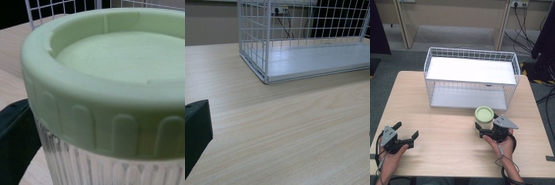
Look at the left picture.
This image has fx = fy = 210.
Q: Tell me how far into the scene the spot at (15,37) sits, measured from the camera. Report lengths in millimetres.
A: Its depth is about 486 millimetres.
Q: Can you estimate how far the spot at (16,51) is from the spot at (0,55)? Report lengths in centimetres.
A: That's roughly 2.8 centimetres.
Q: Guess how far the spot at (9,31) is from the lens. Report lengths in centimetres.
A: 52.6 centimetres, roughly.
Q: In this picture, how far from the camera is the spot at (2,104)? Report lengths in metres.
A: It's roughly 0.281 metres from the lens.
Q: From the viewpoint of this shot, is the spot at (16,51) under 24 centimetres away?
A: No.
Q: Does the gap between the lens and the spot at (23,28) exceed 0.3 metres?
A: Yes.
